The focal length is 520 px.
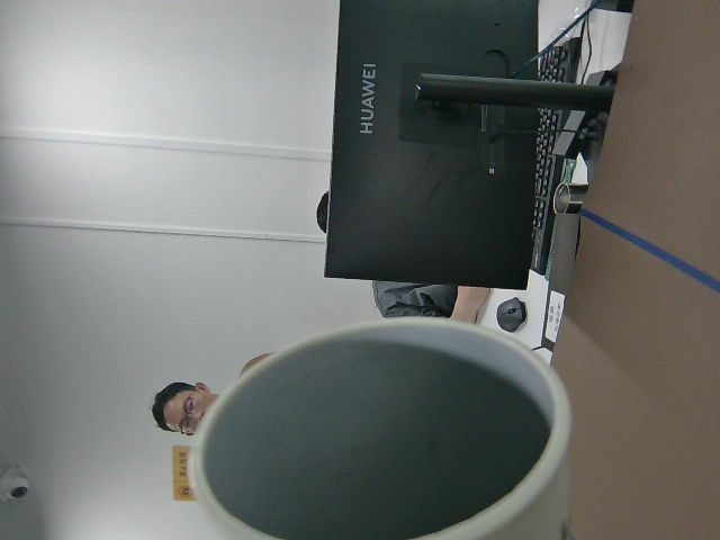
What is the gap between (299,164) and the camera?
8.402ft

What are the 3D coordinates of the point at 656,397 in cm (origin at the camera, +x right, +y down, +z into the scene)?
(30.8, 13.5, 54.1)

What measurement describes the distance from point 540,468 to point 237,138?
8.410ft

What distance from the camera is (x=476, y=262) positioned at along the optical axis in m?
0.79

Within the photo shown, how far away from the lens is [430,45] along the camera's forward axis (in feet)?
2.59

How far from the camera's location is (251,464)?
0.14 metres

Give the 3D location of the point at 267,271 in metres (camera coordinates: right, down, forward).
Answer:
(-0.494, 0.018, 2.731)

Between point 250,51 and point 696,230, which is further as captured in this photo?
point 250,51

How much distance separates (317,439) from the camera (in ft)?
0.52

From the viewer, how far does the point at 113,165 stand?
2.49 meters

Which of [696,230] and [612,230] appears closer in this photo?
[696,230]

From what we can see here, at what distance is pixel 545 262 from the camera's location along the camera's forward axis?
1.04 metres

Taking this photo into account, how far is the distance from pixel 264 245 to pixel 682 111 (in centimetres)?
231.0

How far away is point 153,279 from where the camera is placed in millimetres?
2689

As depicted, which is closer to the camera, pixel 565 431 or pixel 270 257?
pixel 565 431

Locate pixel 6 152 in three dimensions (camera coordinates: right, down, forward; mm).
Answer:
(-1672, -546, 2440)

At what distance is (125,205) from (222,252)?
20.22 inches

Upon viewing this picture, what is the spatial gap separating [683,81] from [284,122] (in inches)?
84.59

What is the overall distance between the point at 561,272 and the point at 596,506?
349mm

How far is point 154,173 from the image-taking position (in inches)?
99.23

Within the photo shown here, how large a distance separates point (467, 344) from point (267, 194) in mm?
2528

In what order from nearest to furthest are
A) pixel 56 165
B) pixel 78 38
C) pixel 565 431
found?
pixel 565 431 → pixel 78 38 → pixel 56 165

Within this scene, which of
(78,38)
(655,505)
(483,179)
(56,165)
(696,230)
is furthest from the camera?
(56,165)
